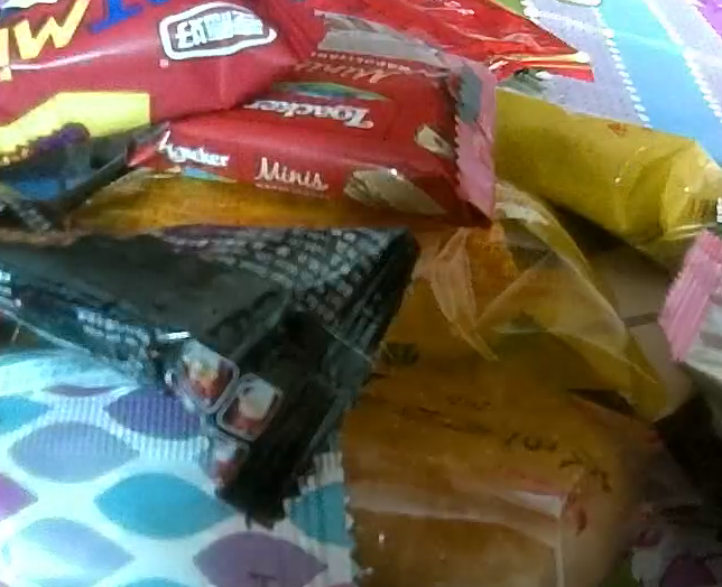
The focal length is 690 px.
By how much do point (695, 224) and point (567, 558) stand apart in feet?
0.260

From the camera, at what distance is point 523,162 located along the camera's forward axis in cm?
14.1

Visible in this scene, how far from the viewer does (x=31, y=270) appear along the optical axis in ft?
0.252

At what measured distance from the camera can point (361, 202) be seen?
10.5cm

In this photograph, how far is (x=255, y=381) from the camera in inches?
2.85

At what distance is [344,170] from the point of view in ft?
0.339

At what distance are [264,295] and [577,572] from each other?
0.190 feet

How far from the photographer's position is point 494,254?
0.104 m

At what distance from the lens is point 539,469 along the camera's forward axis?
93 millimetres

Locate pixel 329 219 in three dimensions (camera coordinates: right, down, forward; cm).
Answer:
(-0.5, -1.2, 10.8)

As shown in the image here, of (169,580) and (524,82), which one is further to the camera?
(524,82)

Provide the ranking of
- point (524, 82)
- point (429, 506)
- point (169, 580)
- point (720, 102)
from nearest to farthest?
point (169, 580) → point (429, 506) → point (524, 82) → point (720, 102)

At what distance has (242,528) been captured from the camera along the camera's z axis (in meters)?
0.069

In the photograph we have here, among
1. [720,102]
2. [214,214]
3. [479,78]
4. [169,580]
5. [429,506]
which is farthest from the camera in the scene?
[720,102]

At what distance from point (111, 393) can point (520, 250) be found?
6.5cm

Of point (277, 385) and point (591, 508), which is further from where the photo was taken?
point (591, 508)

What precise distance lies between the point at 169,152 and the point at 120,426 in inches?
2.07

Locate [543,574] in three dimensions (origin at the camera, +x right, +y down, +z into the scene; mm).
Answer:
(26, 36, 85)

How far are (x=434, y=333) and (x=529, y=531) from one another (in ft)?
0.101

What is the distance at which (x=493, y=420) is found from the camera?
97 millimetres

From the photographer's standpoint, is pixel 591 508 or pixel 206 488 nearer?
pixel 206 488

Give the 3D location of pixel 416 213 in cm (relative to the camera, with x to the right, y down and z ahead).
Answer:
(0.9, -1.2, 10.3)
